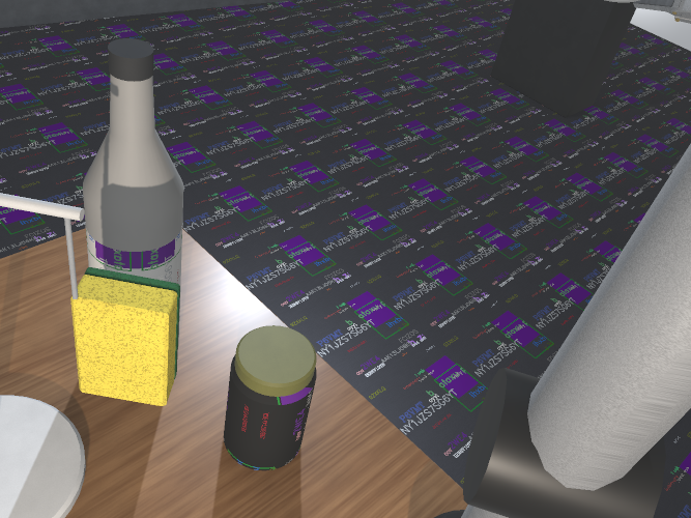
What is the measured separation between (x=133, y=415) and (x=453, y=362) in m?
1.425

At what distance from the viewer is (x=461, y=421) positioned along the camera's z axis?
70.88 inches

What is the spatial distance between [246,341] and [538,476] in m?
0.251

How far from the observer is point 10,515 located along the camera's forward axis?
51.9cm

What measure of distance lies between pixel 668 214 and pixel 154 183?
1.227ft

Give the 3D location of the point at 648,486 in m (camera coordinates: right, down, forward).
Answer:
(0.162, 0.122, 0.381)

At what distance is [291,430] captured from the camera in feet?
1.856

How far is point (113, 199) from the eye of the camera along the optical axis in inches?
20.67

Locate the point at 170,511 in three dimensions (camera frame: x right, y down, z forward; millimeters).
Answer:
(-137, 198, 557)

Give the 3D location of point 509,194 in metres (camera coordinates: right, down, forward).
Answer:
(0.611, -0.242, 2.645)

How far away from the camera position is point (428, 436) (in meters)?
1.746

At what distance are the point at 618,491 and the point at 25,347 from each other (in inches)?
20.41

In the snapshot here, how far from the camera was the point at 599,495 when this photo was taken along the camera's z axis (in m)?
0.383

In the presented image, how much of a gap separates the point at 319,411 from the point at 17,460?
0.253m

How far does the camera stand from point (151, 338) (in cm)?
42.6

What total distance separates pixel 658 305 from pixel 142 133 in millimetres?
372

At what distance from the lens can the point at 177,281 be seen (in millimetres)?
612

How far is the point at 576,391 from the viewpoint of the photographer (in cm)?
34.2
